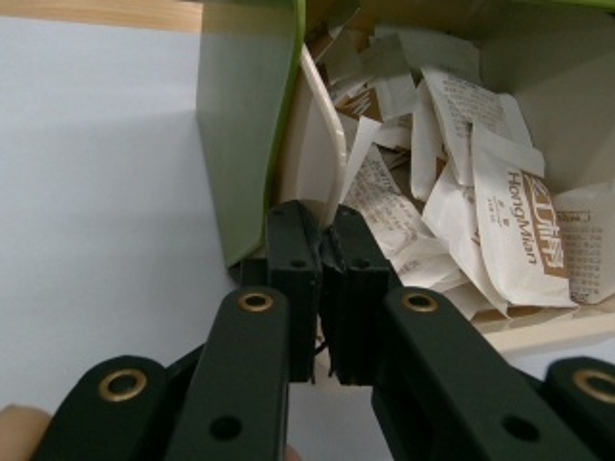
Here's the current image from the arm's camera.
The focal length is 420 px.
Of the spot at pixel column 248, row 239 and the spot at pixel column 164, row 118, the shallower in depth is the spot at pixel column 248, row 239.
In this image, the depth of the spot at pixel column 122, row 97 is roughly 24.4 cm.
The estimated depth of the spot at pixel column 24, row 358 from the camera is 14.4 cm.
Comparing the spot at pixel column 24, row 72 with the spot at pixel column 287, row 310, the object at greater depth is the spot at pixel column 24, row 72.
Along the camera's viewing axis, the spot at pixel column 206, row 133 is 21.5 cm out.
